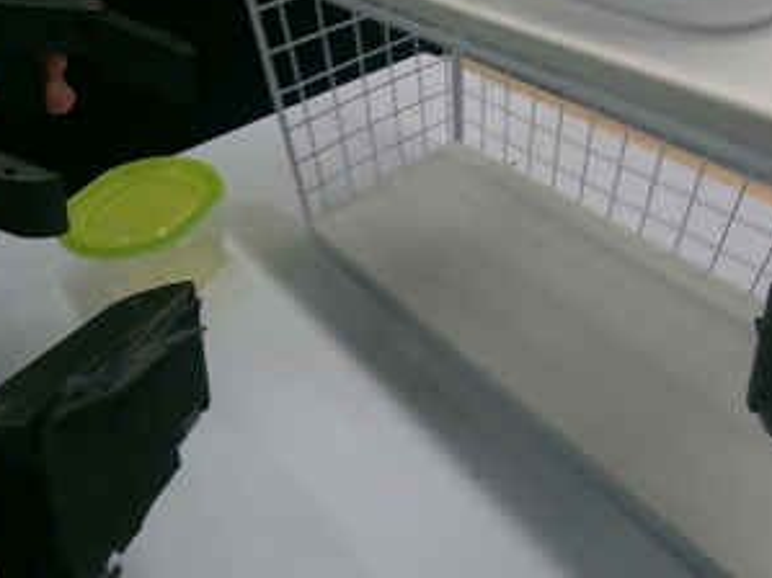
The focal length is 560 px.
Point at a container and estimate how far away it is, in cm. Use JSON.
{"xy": [145, 236], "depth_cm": 35.3}
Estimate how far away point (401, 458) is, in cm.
29.2
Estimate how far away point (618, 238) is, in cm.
37.6
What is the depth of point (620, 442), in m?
0.273
